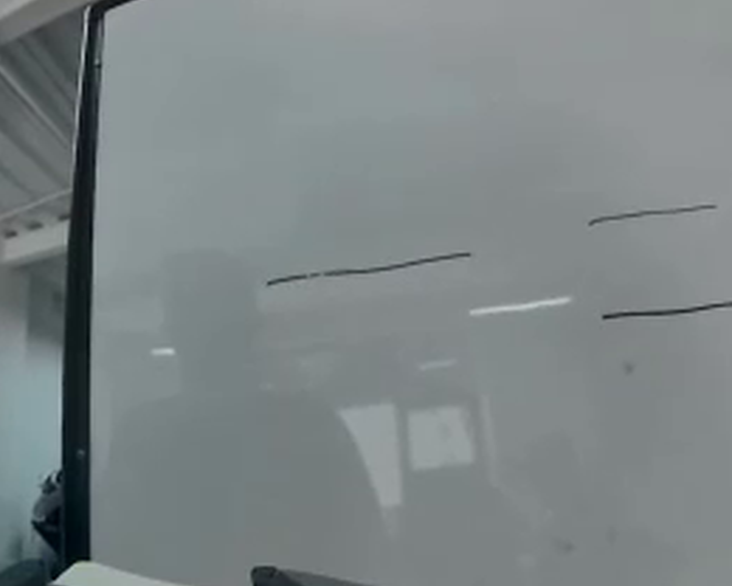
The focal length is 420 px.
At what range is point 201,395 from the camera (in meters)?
0.244

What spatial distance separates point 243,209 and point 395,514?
21.7 cm

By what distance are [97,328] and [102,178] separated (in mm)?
134

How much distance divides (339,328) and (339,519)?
0.367 feet

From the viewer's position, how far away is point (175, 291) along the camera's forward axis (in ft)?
0.879

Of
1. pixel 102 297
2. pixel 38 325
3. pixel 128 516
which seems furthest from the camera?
pixel 38 325

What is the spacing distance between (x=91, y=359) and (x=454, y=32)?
0.398 m

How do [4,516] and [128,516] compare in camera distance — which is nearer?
[128,516]

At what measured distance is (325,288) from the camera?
0.907 ft

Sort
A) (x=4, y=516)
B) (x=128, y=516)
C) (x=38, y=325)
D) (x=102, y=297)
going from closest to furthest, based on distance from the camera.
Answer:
(x=128, y=516), (x=102, y=297), (x=4, y=516), (x=38, y=325)

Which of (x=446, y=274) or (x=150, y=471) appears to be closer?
(x=150, y=471)

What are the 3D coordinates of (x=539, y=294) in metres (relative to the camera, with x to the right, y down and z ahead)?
(0.108, 0.000, 0.287)

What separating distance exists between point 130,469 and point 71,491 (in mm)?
45

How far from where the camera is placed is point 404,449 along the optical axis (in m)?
0.246

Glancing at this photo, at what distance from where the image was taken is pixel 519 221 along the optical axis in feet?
1.000

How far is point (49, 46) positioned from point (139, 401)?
220.1 cm

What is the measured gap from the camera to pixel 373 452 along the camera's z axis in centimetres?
24.3

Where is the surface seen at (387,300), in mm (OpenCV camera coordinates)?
(13, 4, 277)

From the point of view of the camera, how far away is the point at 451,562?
226 millimetres

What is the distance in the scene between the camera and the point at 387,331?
0.270 metres

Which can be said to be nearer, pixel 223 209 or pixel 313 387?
pixel 313 387

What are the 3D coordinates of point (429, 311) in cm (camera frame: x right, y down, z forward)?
(3.8, 1.1, 27.6)

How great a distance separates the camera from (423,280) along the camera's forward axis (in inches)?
11.16
